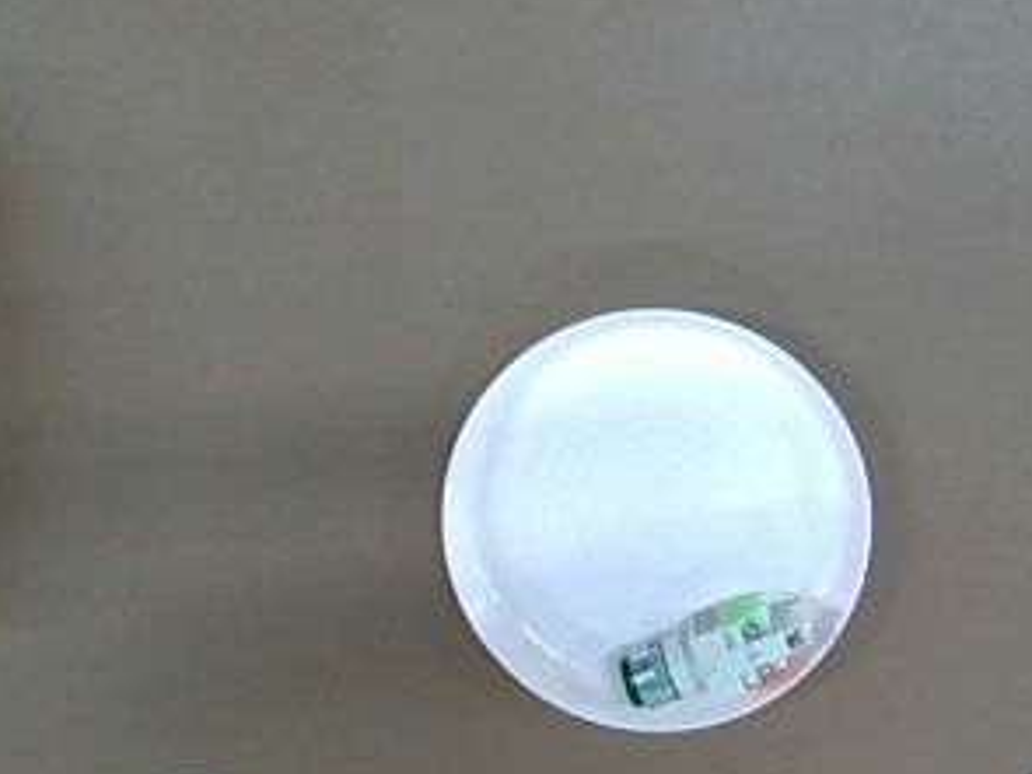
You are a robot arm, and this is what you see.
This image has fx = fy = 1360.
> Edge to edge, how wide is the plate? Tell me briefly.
About 0.184 meters across.
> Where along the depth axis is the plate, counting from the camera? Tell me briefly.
Approximately 0.592 meters.
